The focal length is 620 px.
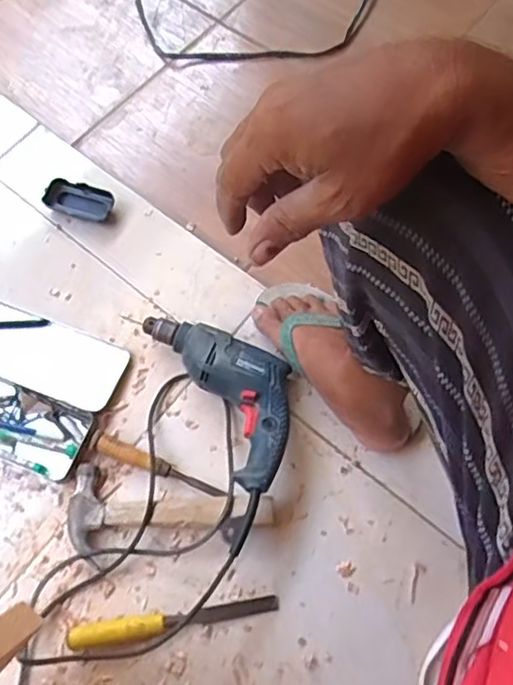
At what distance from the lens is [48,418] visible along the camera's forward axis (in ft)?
2.754

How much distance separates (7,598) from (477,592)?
1.967 feet

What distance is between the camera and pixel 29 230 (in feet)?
3.126

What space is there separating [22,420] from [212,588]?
329 millimetres

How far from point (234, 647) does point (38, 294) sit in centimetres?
54.0

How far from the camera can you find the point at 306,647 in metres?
0.741

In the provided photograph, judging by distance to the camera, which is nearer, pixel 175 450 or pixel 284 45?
pixel 175 450

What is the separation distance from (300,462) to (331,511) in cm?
7.1

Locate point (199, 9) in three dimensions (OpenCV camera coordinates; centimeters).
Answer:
(-11.5, -66.8, 118.2)

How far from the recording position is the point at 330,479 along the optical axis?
80.9cm

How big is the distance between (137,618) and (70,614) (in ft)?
0.288

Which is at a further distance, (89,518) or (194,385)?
(194,385)

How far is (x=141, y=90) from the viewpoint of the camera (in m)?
1.116

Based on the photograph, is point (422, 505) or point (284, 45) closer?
point (422, 505)

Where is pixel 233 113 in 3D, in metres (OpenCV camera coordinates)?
(-0.042, -0.414, 1.080)

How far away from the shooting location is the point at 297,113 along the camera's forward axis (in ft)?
0.955

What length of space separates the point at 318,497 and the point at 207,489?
0.460 ft

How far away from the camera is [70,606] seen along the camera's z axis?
0.770 metres

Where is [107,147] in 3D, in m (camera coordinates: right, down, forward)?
(-0.263, -0.345, 1.063)

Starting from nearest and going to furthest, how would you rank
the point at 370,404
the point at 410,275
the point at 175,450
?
the point at 410,275 → the point at 370,404 → the point at 175,450

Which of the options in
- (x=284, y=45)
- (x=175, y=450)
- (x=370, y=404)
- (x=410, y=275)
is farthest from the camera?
(x=284, y=45)

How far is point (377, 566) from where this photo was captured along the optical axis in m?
0.771

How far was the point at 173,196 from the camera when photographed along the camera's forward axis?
1.022 metres
